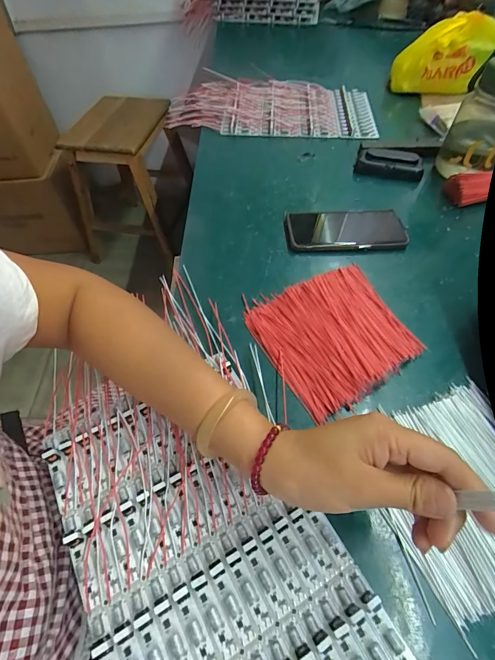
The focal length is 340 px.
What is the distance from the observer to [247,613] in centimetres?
24.4

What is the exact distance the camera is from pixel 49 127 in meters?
1.226

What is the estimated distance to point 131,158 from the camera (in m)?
1.048

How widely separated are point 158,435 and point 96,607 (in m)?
0.132

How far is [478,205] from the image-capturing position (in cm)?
52.1

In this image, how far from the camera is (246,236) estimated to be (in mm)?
480

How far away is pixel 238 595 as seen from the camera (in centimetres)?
25.0

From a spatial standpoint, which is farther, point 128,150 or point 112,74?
point 112,74

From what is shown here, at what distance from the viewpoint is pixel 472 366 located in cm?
36.6

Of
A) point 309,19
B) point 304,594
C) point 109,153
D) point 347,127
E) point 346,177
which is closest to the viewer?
point 304,594

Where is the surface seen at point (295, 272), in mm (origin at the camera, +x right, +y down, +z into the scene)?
(64, -74, 448)

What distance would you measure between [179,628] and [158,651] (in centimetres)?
1.8

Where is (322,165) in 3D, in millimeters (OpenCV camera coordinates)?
(129, -281, 589)

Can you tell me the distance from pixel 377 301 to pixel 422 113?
0.482m

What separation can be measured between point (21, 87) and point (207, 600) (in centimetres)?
148.6

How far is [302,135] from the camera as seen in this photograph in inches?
24.89

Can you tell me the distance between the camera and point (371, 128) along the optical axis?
0.625 metres

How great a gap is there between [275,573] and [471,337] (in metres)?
0.320

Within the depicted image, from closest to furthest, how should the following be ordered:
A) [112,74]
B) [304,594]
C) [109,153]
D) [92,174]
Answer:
[304,594]
[109,153]
[112,74]
[92,174]

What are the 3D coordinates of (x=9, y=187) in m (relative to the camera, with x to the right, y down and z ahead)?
(-0.834, -0.497, 1.177)

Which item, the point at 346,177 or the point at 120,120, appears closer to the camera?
the point at 346,177

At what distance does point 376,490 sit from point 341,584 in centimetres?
11.9

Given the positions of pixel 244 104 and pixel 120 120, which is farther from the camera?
pixel 120 120
